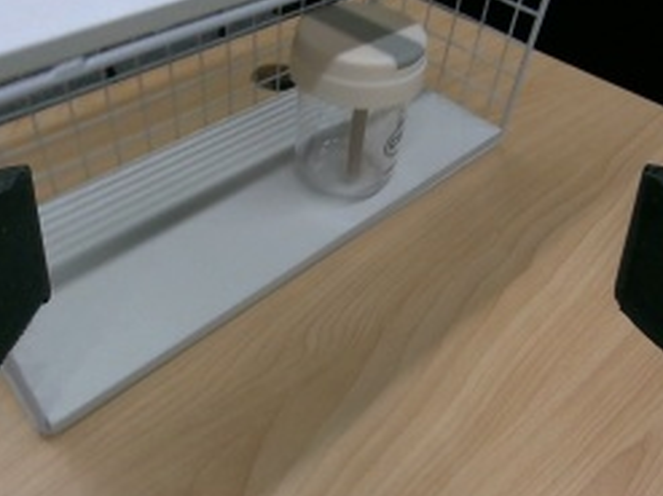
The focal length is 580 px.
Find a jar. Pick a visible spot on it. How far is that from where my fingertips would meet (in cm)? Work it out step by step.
Where the fingertips would meet: at (315, 173), depth ≈ 10.8 cm
Jar: at (358, 60), depth ≈ 32.1 cm
Forward = object depth - fingertip depth = 32.1 - 10.8 = 21.3 cm
Right of the fingertips ≈ 3.3 cm
Down from the fingertips ≈ -7.2 cm
Distance = √(forward² + right² + down²) = √(21.3² + 3.3² + (-7.2)²) = 22.7 cm
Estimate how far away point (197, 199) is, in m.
0.405
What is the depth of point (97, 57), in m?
0.194
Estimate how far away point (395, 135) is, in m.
0.373
